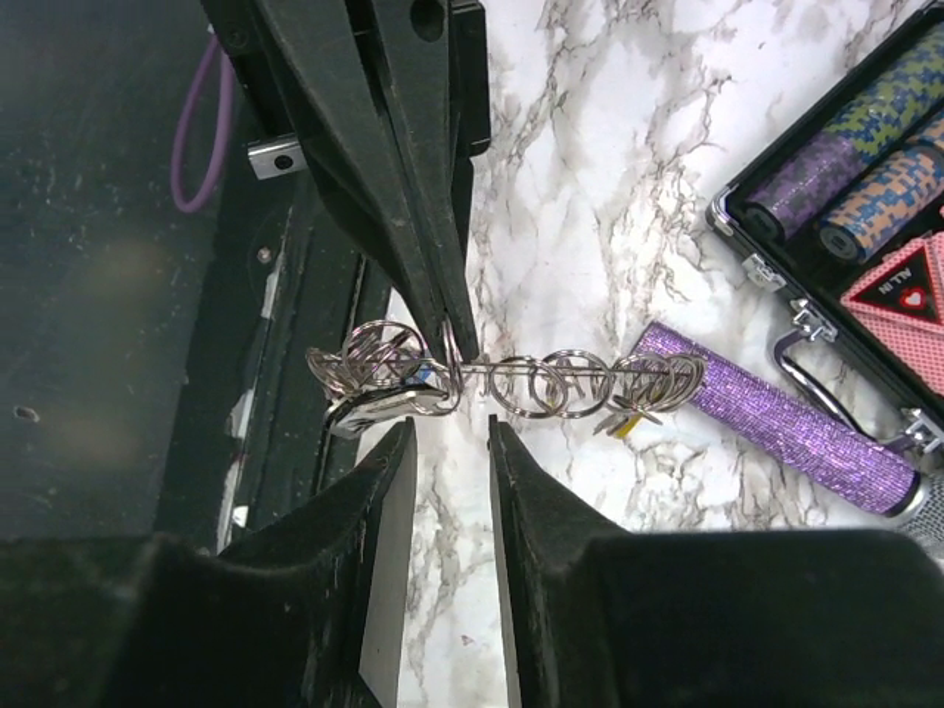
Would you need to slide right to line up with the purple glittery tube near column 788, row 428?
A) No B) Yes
B
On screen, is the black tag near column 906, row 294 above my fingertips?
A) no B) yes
B
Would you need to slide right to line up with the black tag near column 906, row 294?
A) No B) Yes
B
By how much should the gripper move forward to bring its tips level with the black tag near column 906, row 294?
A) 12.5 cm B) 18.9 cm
B
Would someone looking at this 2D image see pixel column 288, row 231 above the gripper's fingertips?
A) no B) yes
B
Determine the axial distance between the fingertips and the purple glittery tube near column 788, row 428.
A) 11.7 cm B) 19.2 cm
A
